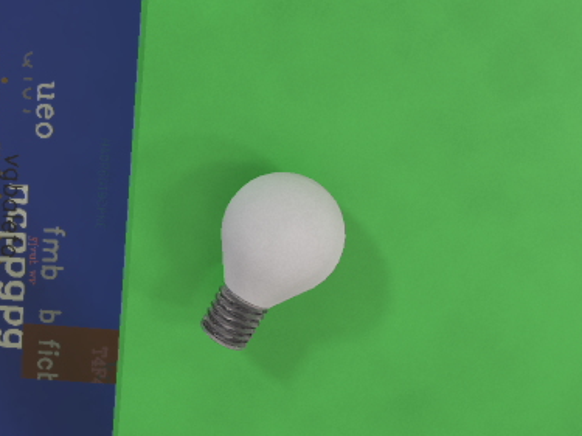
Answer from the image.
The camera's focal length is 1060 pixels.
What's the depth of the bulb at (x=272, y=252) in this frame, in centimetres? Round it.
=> 31 cm
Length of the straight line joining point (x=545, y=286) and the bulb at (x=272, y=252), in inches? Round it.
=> 4 in
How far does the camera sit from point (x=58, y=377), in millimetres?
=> 1050 mm
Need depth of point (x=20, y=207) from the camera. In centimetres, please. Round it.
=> 99 cm
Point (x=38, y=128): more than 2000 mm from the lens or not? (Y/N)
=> N
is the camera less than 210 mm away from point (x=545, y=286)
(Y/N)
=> N
